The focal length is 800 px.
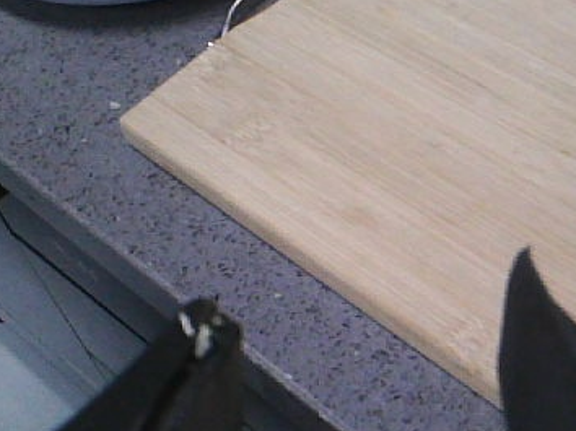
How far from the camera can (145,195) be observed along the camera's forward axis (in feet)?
1.21

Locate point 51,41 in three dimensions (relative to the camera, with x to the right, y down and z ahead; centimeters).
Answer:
(-12.4, -9.2, 42.8)

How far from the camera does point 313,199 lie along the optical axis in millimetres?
342

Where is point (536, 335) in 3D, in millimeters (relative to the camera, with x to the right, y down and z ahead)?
(30, 14, 97)

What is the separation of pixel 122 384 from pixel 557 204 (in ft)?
0.90

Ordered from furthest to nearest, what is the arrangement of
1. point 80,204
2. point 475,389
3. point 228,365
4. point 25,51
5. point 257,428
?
1. point 257,428
2. point 25,51
3. point 80,204
4. point 475,389
5. point 228,365

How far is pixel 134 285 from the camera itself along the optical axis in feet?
1.20

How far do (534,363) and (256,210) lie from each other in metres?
0.25

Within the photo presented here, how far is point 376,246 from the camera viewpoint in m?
0.33

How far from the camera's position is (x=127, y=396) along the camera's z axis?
3.49 inches

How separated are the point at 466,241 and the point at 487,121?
66mm

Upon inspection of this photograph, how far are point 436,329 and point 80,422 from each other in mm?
236

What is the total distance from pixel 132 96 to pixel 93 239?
0.08 m

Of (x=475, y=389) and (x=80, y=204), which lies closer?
(x=475, y=389)

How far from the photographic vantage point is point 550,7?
396 millimetres

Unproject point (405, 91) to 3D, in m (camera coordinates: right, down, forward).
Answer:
(0.055, -0.058, 0.371)

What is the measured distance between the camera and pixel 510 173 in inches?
13.46

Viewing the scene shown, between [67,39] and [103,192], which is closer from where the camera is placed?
[103,192]

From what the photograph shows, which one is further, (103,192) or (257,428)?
(257,428)

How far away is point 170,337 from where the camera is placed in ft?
0.33

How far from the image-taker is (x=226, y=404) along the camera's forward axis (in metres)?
0.10

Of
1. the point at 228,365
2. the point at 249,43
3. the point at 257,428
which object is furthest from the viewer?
the point at 257,428

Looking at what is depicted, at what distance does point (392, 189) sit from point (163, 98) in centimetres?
11.8
